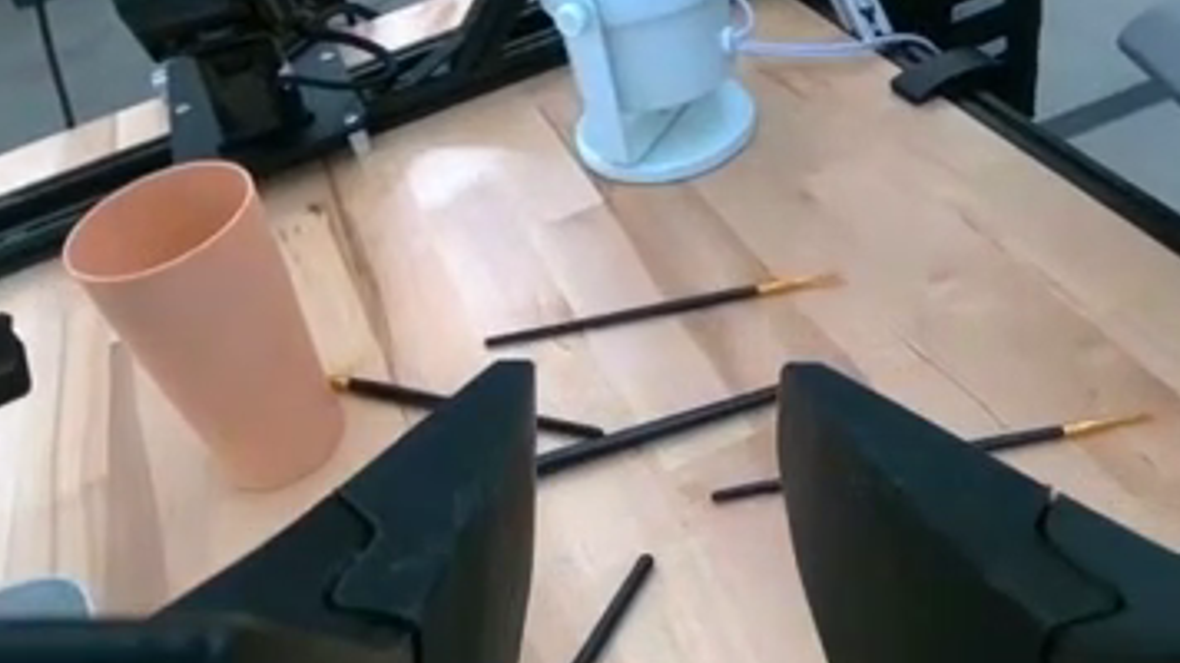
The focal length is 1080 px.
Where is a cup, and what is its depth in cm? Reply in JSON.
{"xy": [236, 333], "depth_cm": 41.9}
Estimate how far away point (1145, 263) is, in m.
0.461
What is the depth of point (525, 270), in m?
0.558
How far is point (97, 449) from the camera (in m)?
0.519
